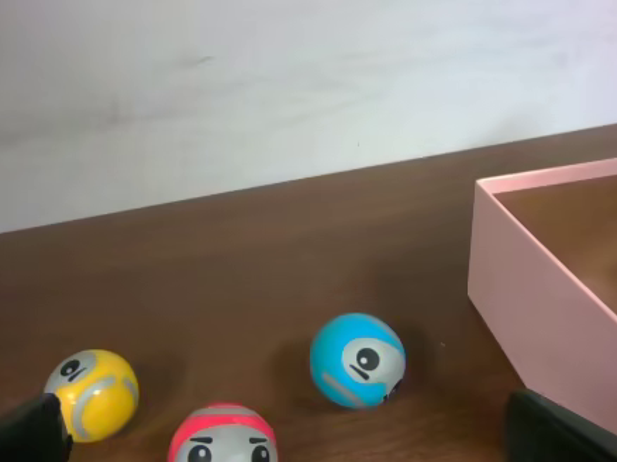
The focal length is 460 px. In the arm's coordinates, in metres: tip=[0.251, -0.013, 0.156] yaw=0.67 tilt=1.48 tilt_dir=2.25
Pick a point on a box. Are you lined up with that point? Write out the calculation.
Box: pixel (605, 258)
Spot straight below the gripper: below the picture
Error right in the picture ≈ 0.231 m
Error up in the picture ≈ 0.238 m
Picture right, in the arm's axes = (cos(yaw), sin(yaw)) = (cos(0.67), sin(0.67)) = (0.784, 0.621)
Picture up, in the arm's axes = (-sin(yaw), cos(yaw)) = (-0.621, 0.784)
Move = error right × picture right + error up × picture up = 0.231 × (0.784, 0.621) + 0.238 × (-0.621, 0.784) = (0.033, 0.330) m
New position = tip + move = (0.251, -0.013) + (0.033, 0.330) = (0.284, 0.317) m
Length of the move = √(0.033² + 0.330²) = 0.332 m
Lined up (within 0.02 m)? 0.332 ≥ 0.02, so no
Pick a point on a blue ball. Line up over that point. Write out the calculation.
Blue ball: pixel (358, 354)
Spot straight below the gripper: below the picture
Error right in the picture ≈ 0.025 m
Error up in the picture ≈ 0.131 m
Picture right, in the arm's axes = (cos(yaw), sin(yaw)) = (cos(0.67), sin(0.67)) = (0.784, 0.621)
Picture up, in the arm's axes = (-sin(yaw), cos(yaw)) = (-0.621, 0.784)
Move = error right × picture right + error up × picture up = 0.025 × (0.784, 0.621) + 0.131 × (-0.621, 0.784) = (-0.062, 0.118) m
New position = tip + move = (0.251, -0.013) + (-0.062, 0.118) = (0.189, 0.105) m
Length of the move = √((-0.062)² + 0.118²) = 0.133 m
Lined up already (within 0.02 m)? 0.133 ≥ 0.02, so no
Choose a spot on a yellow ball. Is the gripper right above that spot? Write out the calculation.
Yellow ball: pixel (92, 382)
Spot straight below the gripper: below the picture
Error right in the picture ≈ -0.136 m
Error up in the picture ≈ 0.132 m
Picture right, in the arm's axes = (cos(yaw), sin(yaw)) = (cos(0.67), sin(0.67)) = (0.784, 0.621)
Picture up, in the arm's axes = (-sin(yaw), cos(yaw)) = (-0.621, 0.784)
Move = error right × picture right + error up × picture up = -0.136 × (0.784, 0.621) + 0.132 × (-0.621, 0.784) = (-0.189, 0.019) m
New position = tip + move = (0.251, -0.013) + (-0.189, 0.019) = (0.062, 0.006) m
Length of the move = √((-0.189)² + 0.019²) = 0.190 m
Lined up (within 0.02 m)? 0.190 ≥ 0.02, so no
